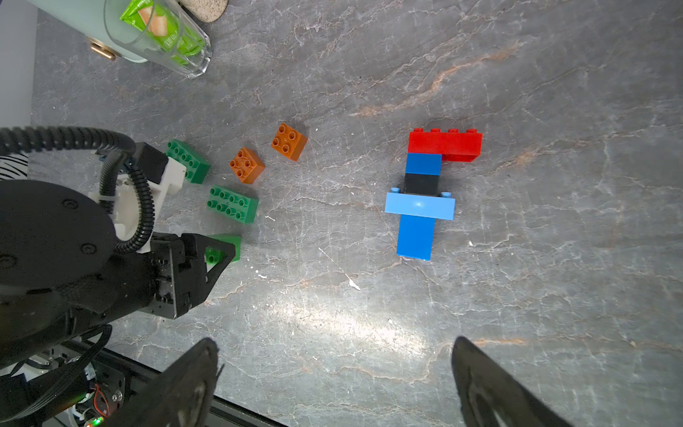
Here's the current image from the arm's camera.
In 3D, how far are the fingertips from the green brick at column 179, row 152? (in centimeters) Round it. ~35 centimeters
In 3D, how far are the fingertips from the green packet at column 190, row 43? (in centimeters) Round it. ~40 centimeters
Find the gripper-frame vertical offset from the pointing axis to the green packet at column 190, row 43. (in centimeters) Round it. up: 13 centimeters
